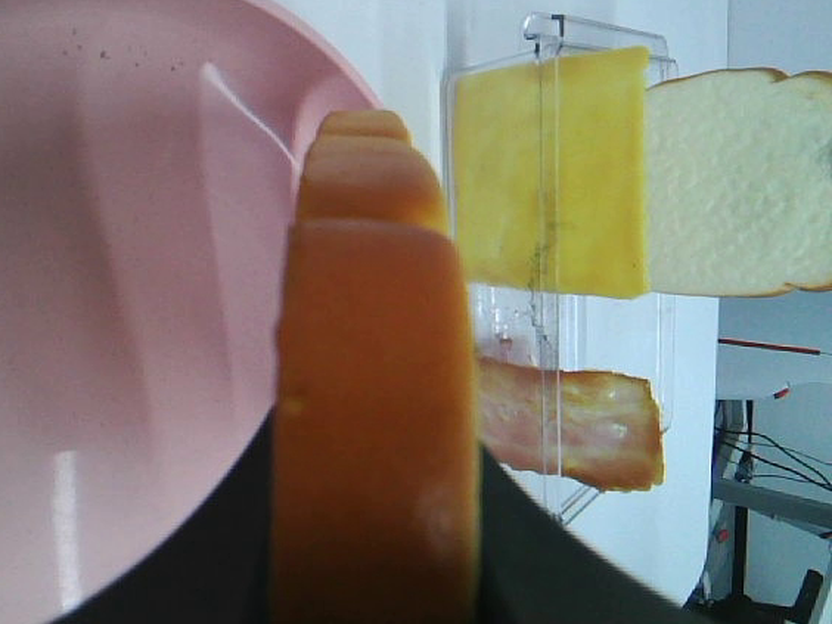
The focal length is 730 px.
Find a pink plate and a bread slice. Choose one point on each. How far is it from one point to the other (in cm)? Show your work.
Pink plate: at (105, 115), depth ~ 17.8 cm
Bread slice: at (738, 139), depth ~ 32.3 cm
Offset in the image plane ~ 22.9 cm
Depth offset = 32.3 - 17.8 = 14.5 cm
Distance = sqrt(offset in the image plane**2 + depth offset**2) = sqrt(22.9**2 + 14.5**2) = 27.1 cm
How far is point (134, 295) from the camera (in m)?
0.19
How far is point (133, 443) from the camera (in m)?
0.19
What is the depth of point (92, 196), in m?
0.18
